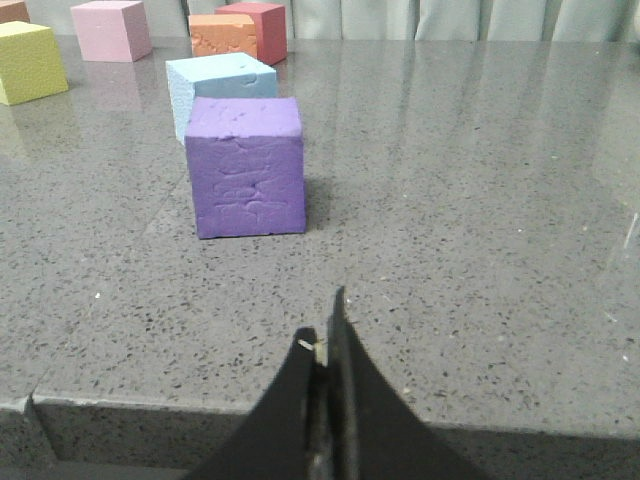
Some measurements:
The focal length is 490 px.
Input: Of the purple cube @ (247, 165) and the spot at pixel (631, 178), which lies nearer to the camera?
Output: purple cube @ (247, 165)
